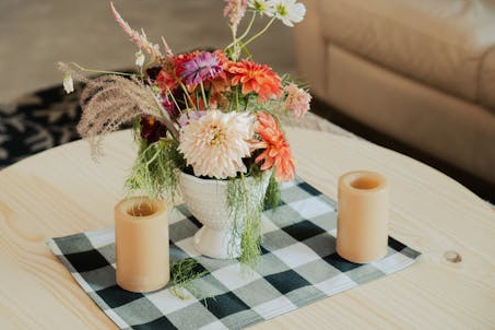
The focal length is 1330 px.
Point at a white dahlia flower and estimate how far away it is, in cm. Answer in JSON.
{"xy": [217, 143], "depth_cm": 179.8}
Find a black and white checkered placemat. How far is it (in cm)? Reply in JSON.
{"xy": [224, 283], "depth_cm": 189.7}
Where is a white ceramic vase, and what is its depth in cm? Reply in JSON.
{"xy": [219, 213], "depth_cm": 190.8}
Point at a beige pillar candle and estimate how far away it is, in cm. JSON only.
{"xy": [141, 244], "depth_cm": 184.7}
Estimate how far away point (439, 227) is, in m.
2.026
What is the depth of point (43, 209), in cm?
209.6
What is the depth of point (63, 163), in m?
2.235
